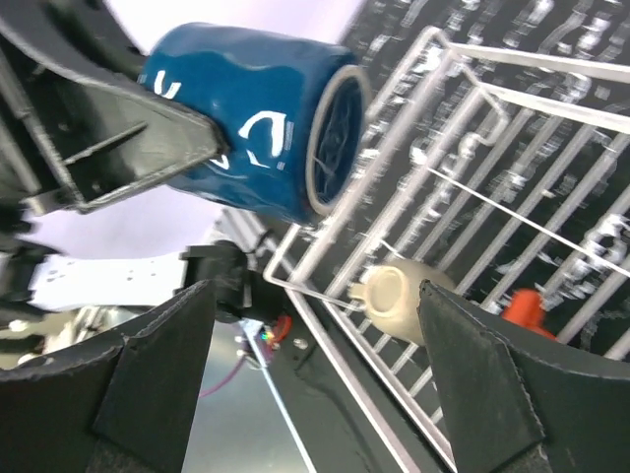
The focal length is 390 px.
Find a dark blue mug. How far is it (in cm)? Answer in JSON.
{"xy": [287, 99], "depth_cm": 14.2}
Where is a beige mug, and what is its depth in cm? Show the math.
Position in the image: (390, 291)
Edges: (379, 329), (416, 261)
Span in the image = √((416 - 379)² + (329 - 261)²) = 77 px
Real span ≈ 6.1 cm
Distance from the camera = focal length · real span / span in the image = 390 · 6.1 / 77 = 30.9 cm
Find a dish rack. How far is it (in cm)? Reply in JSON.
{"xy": [465, 163], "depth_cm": 40.0}
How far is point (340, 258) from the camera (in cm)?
49.0
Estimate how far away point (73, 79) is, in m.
0.16
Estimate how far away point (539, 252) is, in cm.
31.9
